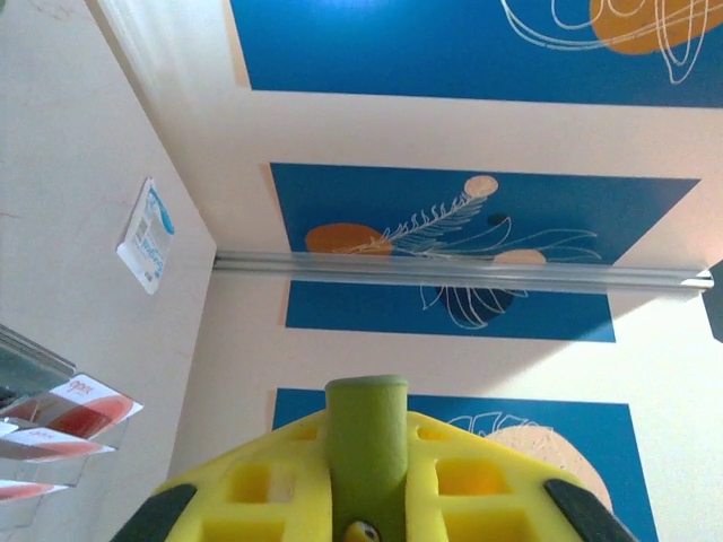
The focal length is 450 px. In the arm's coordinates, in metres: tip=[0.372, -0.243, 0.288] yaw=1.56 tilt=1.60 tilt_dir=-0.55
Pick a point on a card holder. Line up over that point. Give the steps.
Card holder: at (62, 412)
Where the gripper would land: left of the picture
Offset right in the picture ~ -0.178 m (measured in the arm's xy plane; from this camera angle, the point appears right of the landing spot)
Offset up in the picture ~ -0.052 m
Picture right, in the arm's axes = (cos(yaw), sin(yaw)) = (cos(1.56), sin(1.56)) = (0.011, 1.000)
Picture up, in the arm's axes = (-sin(yaw), cos(yaw)) = (-1.000, 0.011)
Move = offset right * picture right + offset up * picture up = -0.178 * (0.011, 1.000) + (-0.052) * (-1.000, 0.011) = (0.050, -0.179) m
Target = tip + move = (0.372, -0.243) + (0.050, -0.179) = (0.422, -0.422) m
Length of the move = sqrt(0.050**2 + (-0.179)**2) = 0.186 m
Lined up to begin with (within 0.02 m)? 0.186 >= 0.02, so no
